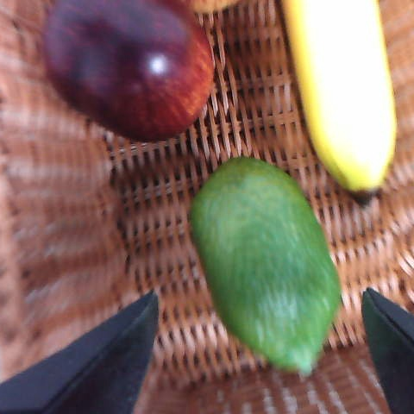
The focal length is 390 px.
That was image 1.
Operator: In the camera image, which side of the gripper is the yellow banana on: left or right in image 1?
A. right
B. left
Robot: A
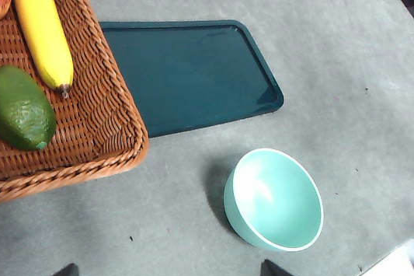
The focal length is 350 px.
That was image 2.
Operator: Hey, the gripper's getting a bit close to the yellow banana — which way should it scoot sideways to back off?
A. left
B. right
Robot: B
